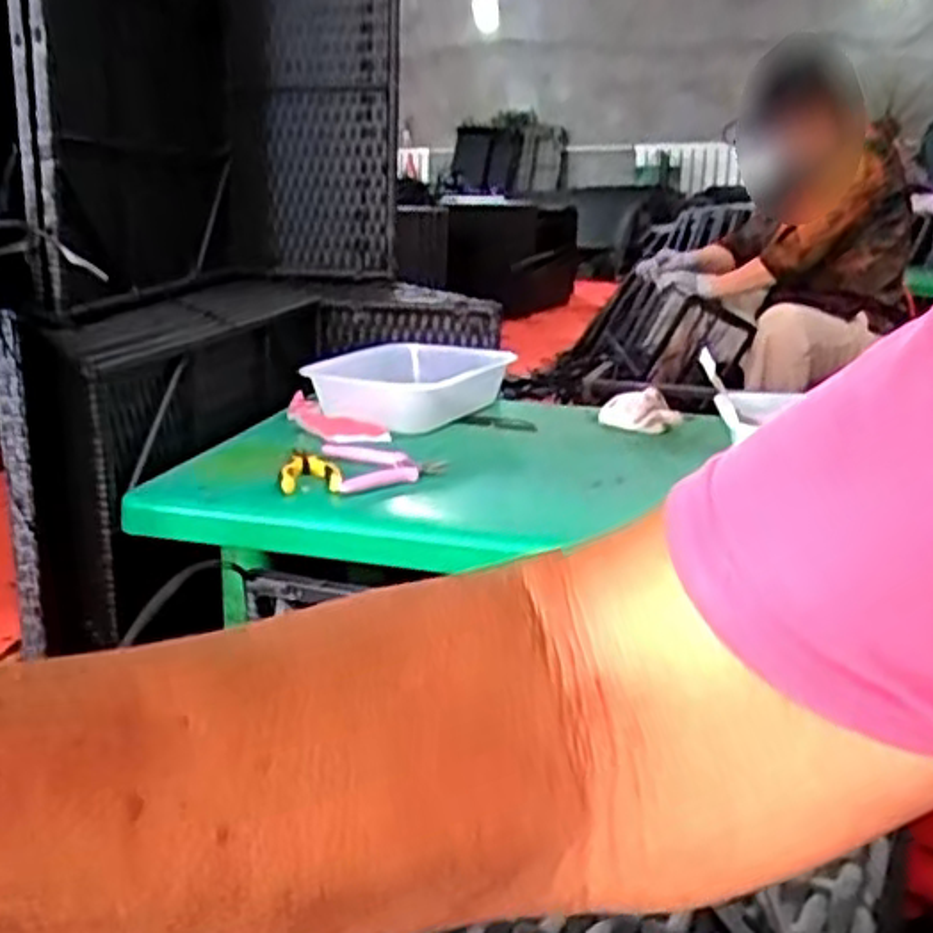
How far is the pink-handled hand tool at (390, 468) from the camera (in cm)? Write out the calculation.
Opposite edges: (331, 458), (440, 461)
Physical size across the line of sight ≈ 12.1 cm
Size in pixels = √((440 − 331)² + (461 − 458)²) = 109 px
Focal length ≈ 990 px
Depth = focal length × physical size / size in pixels = 990 × 12.1 / 109 = 109.9 cm
